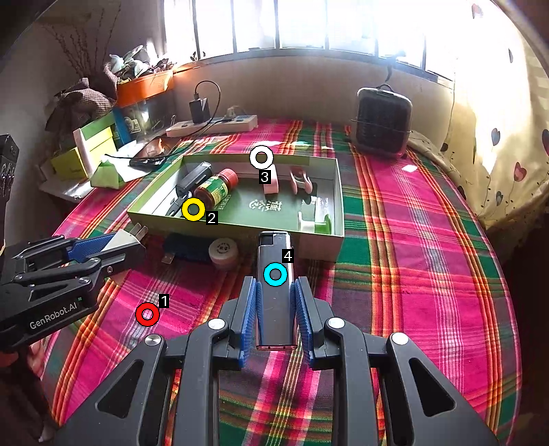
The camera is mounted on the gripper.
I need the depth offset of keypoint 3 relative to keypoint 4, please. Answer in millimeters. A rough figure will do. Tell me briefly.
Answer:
It's 164 millimetres farther away.
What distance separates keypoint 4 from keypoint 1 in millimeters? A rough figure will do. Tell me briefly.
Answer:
Just about 131 millimetres.
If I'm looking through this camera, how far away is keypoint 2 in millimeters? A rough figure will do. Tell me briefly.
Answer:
257 millimetres, roughly.
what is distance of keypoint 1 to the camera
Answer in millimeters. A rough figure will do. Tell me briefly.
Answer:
157 millimetres or so.
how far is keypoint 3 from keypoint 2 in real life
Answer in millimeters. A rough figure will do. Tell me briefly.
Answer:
My estimate is 119 millimetres.
